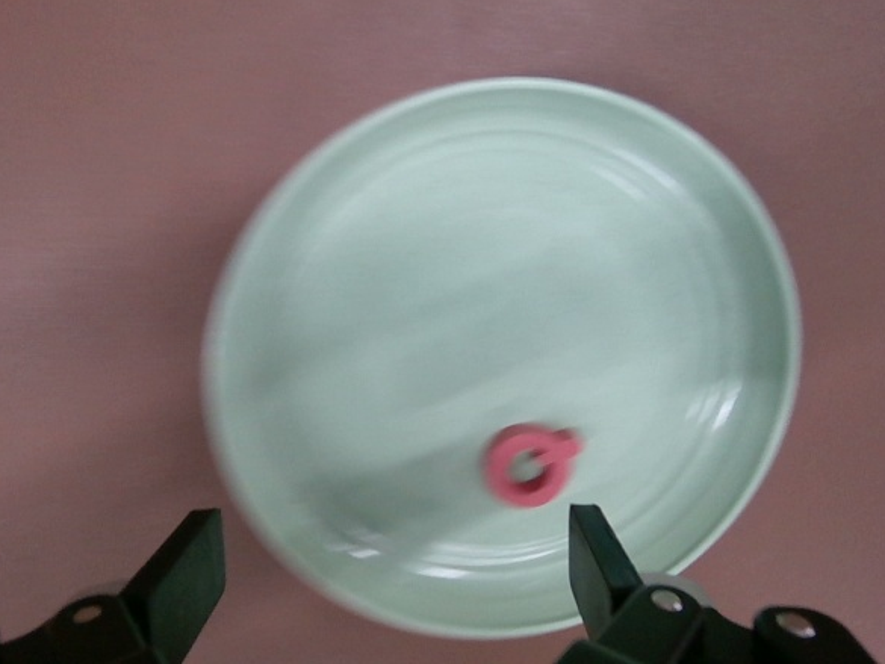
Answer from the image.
fingers-to-green plate at (x=507, y=251) vertical offset, tool frame: Up 0.072m
the green plate at (x=507, y=251) horizontal side vs hand: Right
TCP to the green plate at (x=507, y=251) along tool axis: 0.051m
